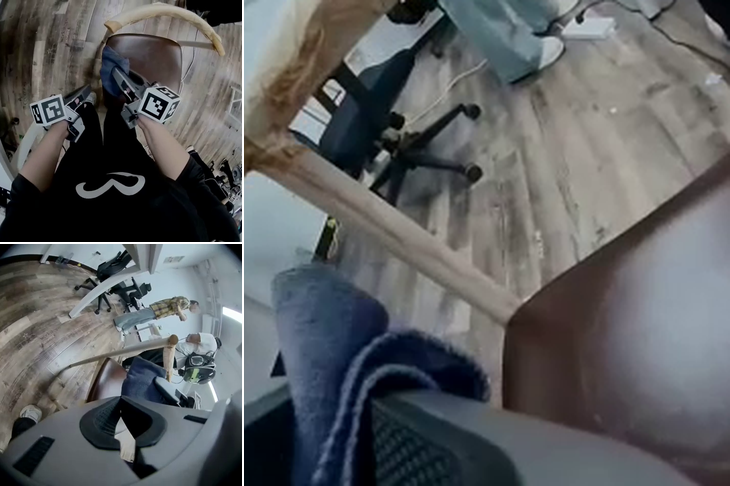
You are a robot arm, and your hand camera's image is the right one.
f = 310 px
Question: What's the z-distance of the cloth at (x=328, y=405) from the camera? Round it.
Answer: Roughly 7 centimeters from the viewpoint.

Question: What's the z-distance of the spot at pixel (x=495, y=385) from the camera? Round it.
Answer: Roughly 70 centimeters from the viewpoint.

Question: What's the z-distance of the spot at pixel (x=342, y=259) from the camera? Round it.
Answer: Roughly 145 centimeters from the viewpoint.

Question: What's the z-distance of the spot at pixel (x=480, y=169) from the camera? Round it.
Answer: Roughly 111 centimeters from the viewpoint.

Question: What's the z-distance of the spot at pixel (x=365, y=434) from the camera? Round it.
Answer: Roughly 8 centimeters from the viewpoint.

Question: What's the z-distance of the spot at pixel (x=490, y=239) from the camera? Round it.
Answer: Roughly 94 centimeters from the viewpoint.

